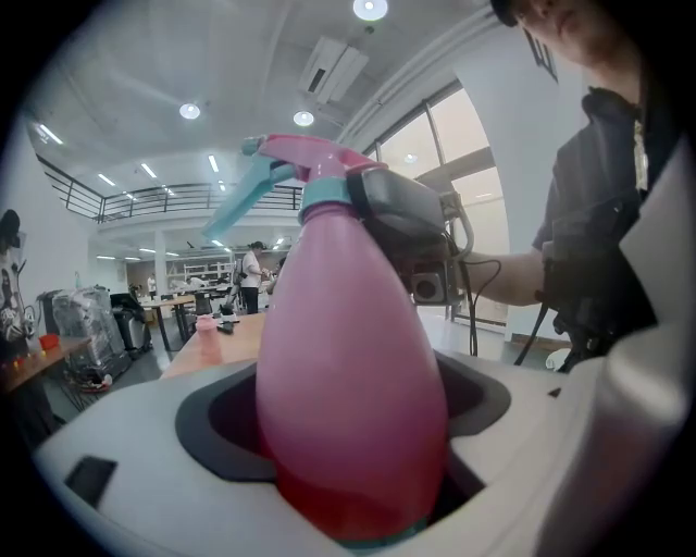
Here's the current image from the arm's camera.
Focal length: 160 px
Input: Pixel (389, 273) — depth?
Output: Approximately 0.062 meters
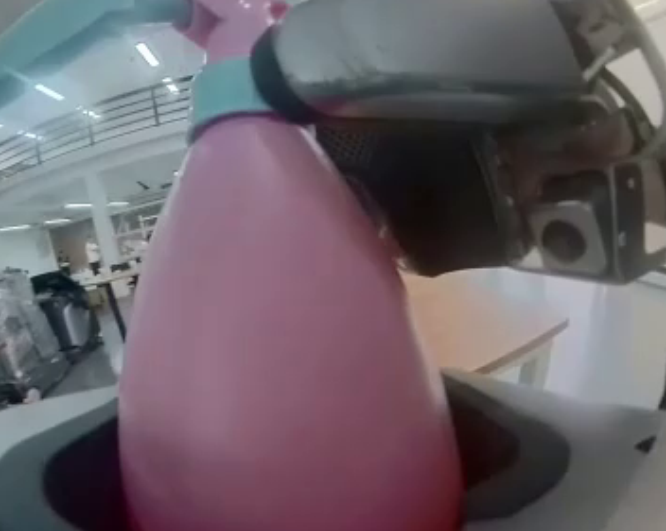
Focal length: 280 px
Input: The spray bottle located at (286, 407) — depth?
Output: Approximately 0.045 meters
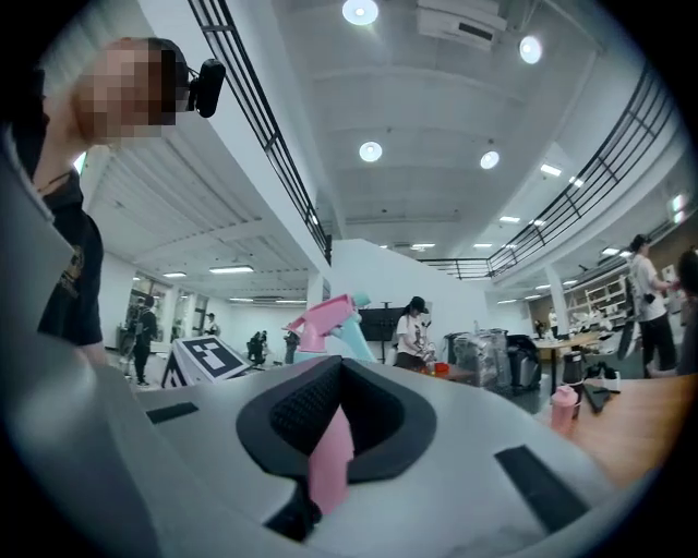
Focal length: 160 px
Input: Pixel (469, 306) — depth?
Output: Approximately 2.872 meters
